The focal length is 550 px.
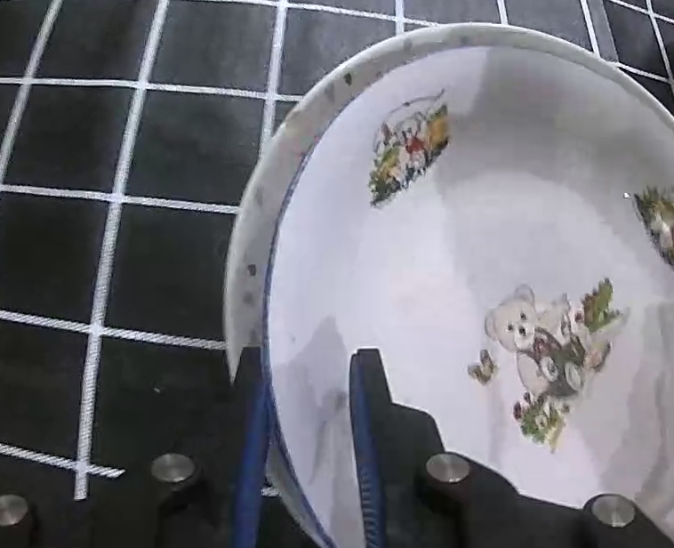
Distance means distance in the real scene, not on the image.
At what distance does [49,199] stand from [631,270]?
203 millimetres

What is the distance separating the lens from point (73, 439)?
14.9cm

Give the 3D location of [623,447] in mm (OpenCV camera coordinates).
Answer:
(97, 60, 159)

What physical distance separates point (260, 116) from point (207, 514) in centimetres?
14.1

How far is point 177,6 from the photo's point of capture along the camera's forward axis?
0.613 ft

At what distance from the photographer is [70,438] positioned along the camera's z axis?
0.149 meters

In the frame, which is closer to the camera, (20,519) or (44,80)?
(20,519)

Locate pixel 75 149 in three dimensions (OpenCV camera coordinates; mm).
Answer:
(-91, -42, 168)

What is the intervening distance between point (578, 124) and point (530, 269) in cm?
4.9

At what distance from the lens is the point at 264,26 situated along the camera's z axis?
0.190m

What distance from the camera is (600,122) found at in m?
0.157

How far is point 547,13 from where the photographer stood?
0.215 m

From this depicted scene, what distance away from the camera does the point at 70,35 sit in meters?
0.177

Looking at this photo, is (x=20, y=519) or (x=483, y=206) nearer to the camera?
(x=20, y=519)

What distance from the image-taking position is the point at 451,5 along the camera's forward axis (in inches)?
8.12

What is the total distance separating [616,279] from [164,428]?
0.512 feet

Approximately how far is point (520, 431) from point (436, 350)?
3.9 centimetres

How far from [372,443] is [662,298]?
5.55 inches

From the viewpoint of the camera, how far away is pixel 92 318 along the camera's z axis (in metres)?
0.158

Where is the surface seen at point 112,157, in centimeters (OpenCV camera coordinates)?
(-7.6, -3.9, 17.0)
